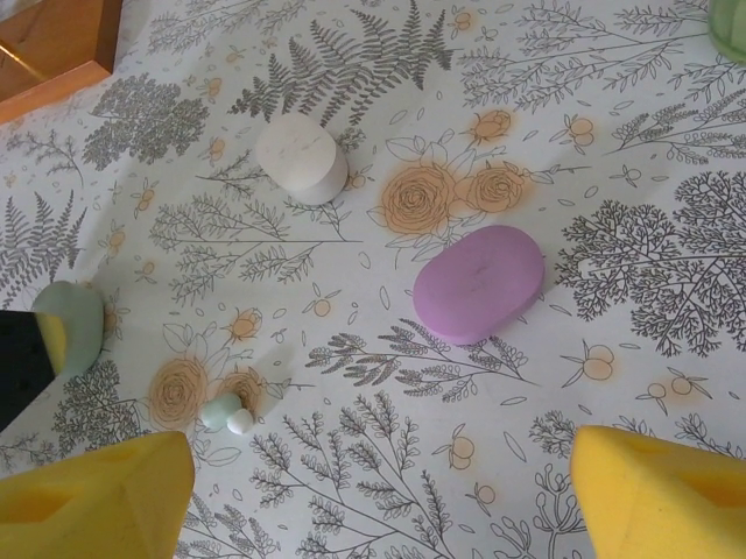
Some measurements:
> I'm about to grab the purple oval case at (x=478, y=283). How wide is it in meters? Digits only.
0.041
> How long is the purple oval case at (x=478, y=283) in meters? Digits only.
0.058
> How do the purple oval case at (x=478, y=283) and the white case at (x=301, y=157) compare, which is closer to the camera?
purple oval case
